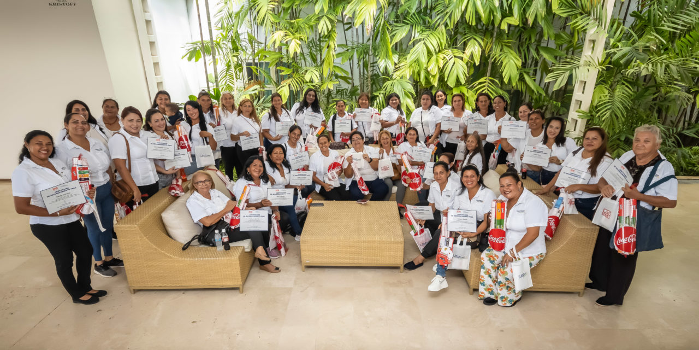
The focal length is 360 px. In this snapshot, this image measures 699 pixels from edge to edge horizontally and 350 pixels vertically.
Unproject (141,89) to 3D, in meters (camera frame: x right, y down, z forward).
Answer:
(-3.43, -1.40, 5.99)

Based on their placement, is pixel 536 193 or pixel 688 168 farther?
pixel 688 168

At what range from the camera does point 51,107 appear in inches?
217

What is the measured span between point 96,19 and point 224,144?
2.66 m

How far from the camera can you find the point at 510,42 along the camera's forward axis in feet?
18.0

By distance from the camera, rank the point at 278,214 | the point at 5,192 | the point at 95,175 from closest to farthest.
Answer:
the point at 95,175, the point at 278,214, the point at 5,192

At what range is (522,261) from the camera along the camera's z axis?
8.88 feet

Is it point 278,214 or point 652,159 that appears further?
point 278,214

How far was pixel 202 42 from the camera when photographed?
642 cm

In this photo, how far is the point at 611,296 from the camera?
2.88 m

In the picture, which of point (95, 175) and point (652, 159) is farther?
point (95, 175)

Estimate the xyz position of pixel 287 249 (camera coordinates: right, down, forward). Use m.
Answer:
(-0.65, 0.78, 3.83)

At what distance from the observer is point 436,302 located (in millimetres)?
2965

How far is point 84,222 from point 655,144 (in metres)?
4.56

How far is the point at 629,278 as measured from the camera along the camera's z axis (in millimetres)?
2799

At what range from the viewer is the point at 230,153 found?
4684mm

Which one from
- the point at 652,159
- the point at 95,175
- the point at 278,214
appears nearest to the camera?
the point at 652,159

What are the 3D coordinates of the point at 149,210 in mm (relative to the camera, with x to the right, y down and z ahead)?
(-1647, 294, 2986)

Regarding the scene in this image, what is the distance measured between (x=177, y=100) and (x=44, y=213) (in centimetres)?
541

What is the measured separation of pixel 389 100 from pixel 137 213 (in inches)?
137

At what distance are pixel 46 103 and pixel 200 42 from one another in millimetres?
2522

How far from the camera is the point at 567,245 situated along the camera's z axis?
111 inches

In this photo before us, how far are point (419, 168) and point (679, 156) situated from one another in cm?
364
